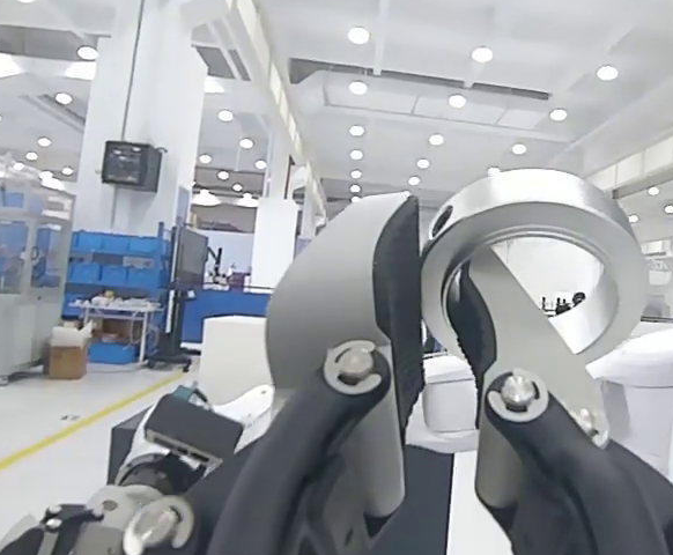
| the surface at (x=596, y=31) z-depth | 6.582 metres |
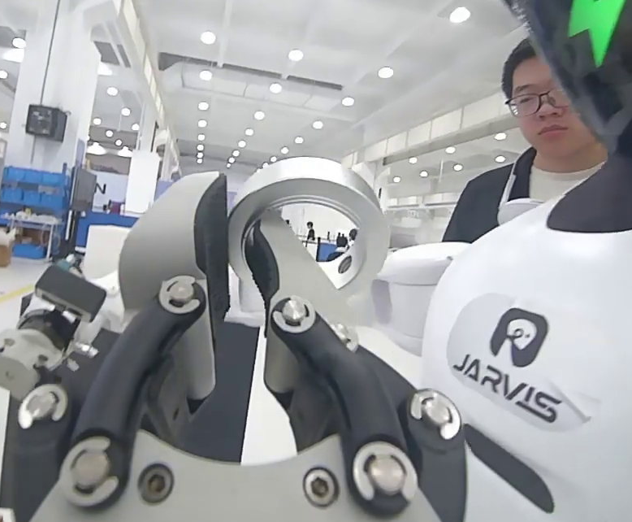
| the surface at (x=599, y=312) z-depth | 0.220 metres |
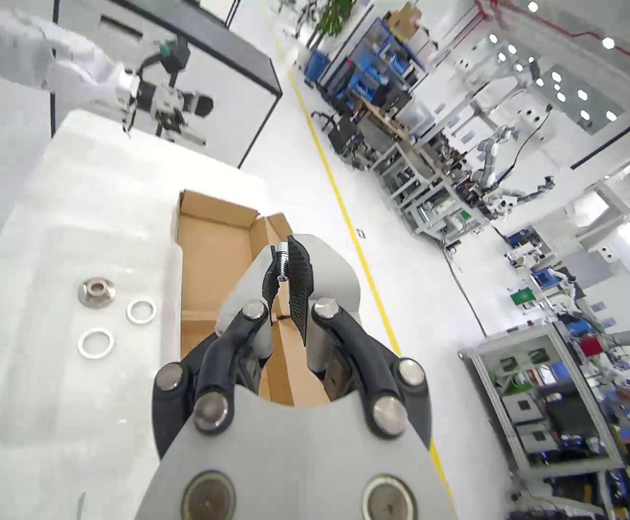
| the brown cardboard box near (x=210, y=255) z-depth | 0.603 metres |
